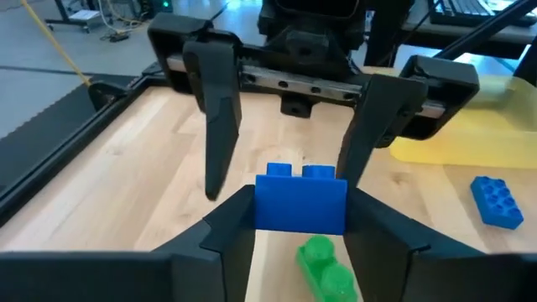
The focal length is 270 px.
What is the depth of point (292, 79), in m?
0.17
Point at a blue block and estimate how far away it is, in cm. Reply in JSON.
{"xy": [500, 212], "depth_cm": 30.2}
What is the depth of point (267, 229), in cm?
9.8
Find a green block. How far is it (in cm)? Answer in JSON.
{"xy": [329, 277], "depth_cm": 23.0}
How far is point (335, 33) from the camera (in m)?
0.16
